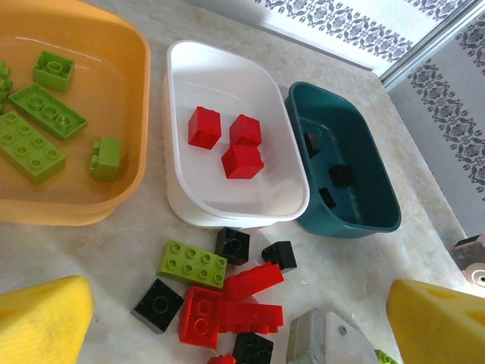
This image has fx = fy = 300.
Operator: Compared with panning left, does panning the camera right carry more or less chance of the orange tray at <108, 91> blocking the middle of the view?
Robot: less
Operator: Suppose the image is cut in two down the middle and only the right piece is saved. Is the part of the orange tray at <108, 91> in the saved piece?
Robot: no
